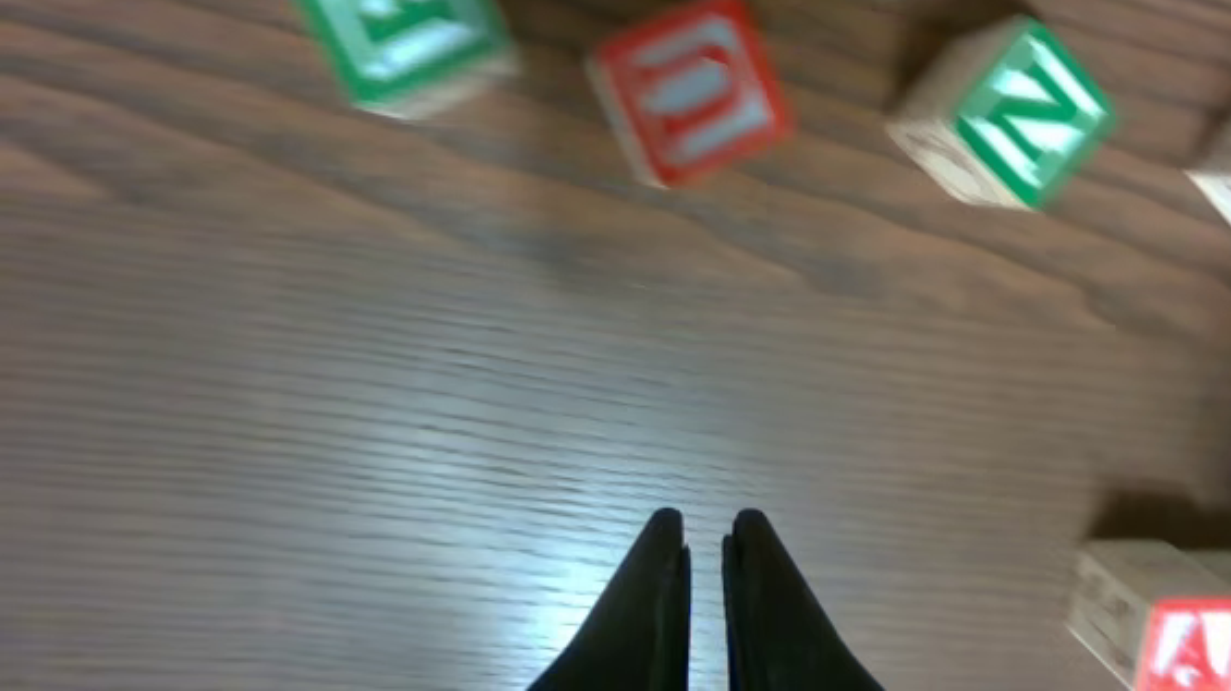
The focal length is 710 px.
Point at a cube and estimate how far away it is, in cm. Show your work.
Location: (680, 70)
Opposite edges: (656, 16), (724, 164)
Size in pixels = sqrt((724 - 656)^2 + (164 - 16)^2) = 163 px
Physical size ≈ 3.1 cm
Depth = focal length * physical size / size in pixels = 710 * 3.1 / 163 = 13.5 cm
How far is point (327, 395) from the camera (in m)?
0.168
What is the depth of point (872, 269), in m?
0.183
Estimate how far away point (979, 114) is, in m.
0.148
